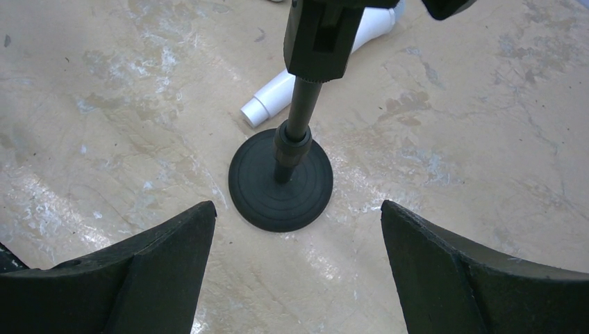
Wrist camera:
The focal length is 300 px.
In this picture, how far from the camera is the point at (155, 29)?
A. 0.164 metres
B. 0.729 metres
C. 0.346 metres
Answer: C
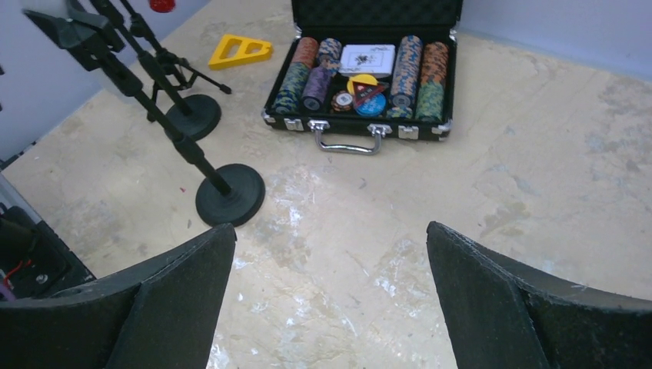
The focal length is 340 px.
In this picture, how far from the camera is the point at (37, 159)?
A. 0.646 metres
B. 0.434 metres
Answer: A
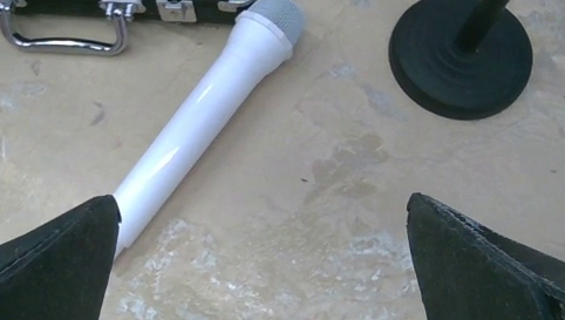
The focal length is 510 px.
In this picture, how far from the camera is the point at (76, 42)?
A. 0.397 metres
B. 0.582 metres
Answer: A
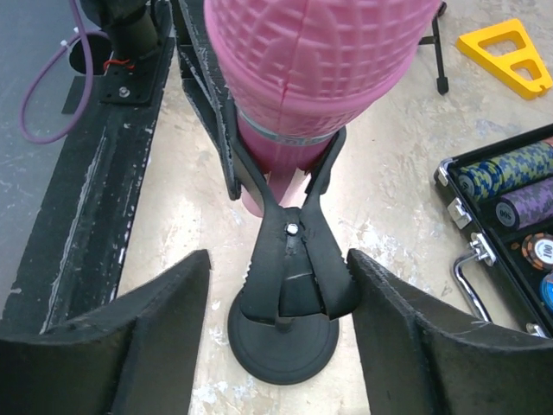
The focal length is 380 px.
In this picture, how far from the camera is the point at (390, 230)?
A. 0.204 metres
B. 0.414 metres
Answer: B
